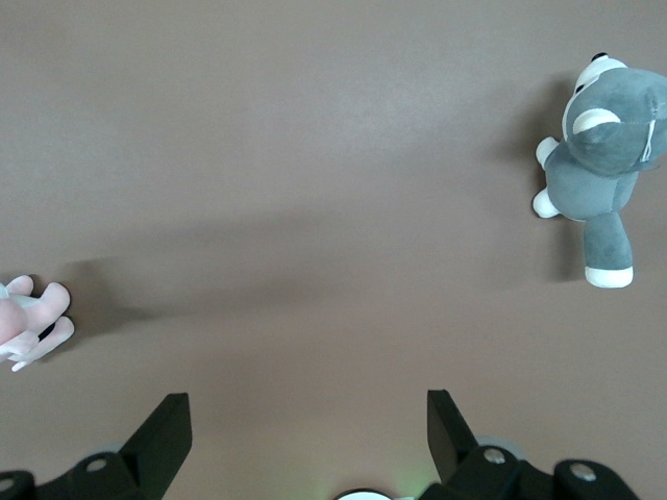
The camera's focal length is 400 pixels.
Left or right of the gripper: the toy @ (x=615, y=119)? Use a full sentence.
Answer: With the gripper as reference, the toy @ (x=615, y=119) sits to the right.
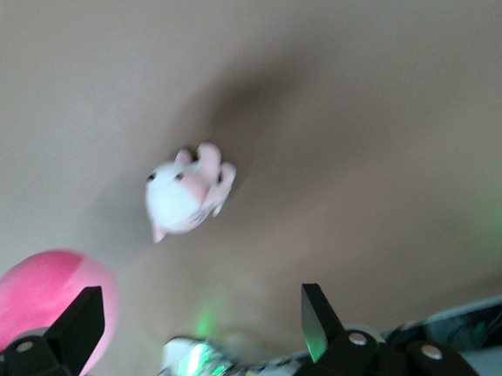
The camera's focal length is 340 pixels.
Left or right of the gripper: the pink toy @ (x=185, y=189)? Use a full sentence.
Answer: With the gripper as reference, the pink toy @ (x=185, y=189) sits to the left.
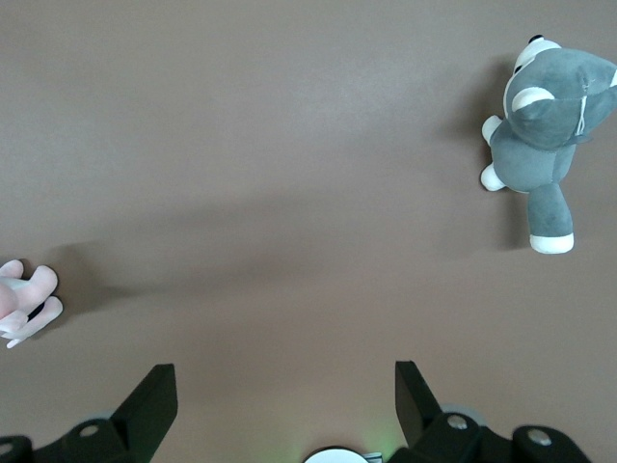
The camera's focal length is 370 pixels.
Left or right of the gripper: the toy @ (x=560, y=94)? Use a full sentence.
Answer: With the gripper as reference, the toy @ (x=560, y=94) sits to the right.
